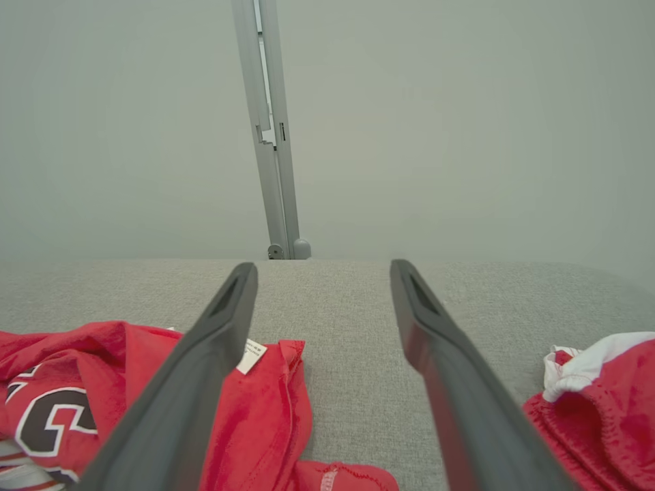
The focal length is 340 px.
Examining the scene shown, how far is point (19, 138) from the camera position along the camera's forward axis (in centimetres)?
71.9

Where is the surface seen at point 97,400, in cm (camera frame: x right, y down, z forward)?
(-13.6, 9.2, 18.8)

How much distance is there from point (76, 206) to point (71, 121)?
0.21 metres

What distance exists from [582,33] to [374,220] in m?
0.47

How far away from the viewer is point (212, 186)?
2.385 ft

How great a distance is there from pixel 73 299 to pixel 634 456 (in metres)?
0.51

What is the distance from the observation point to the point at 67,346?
0.21m

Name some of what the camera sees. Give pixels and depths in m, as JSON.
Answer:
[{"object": "grey post", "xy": [273, 136], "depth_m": 0.676}, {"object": "garment", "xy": [99, 382], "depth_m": 0.196}]

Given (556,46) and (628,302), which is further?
(556,46)

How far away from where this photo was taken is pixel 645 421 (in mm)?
189

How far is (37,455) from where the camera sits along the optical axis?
0.17m

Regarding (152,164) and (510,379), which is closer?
(510,379)

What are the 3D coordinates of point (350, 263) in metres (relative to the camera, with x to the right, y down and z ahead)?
(0.029, 0.024, 0.442)

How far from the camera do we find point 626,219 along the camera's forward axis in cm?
67.3

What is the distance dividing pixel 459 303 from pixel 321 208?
1.452 ft

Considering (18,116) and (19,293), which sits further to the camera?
(18,116)

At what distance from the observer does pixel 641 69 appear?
55.9 centimetres

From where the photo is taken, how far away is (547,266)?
42.8 centimetres
